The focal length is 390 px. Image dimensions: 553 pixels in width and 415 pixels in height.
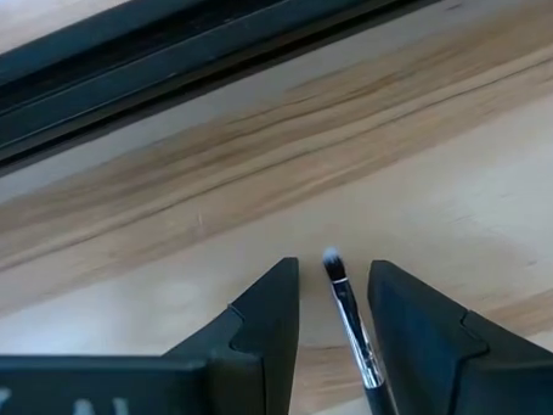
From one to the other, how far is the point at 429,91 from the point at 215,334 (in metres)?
0.08

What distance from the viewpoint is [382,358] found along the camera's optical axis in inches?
3.97

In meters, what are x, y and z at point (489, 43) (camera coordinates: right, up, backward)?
(0.054, 0.042, -0.096)

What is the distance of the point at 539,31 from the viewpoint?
9.4 centimetres

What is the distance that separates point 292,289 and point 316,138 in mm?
40

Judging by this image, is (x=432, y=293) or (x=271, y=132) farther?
(x=271, y=132)

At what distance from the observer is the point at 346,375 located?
0.10m

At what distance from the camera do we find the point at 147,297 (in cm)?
10.8

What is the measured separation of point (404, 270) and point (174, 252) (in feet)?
0.20

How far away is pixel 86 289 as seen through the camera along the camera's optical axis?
0.11 m

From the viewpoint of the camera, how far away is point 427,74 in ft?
0.32

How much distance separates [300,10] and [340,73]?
1.8cm

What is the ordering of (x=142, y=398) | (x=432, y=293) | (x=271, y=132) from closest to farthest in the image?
1. (x=142, y=398)
2. (x=432, y=293)
3. (x=271, y=132)

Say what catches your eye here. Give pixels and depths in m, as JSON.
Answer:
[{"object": "makeup brush", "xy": [349, 319], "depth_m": 0.103}]

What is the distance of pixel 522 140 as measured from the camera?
96 millimetres

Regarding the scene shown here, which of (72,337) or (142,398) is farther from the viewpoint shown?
(72,337)

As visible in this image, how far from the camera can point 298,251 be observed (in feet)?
0.34

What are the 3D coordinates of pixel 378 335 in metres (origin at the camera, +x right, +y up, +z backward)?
(0.026, -0.032, -0.096)
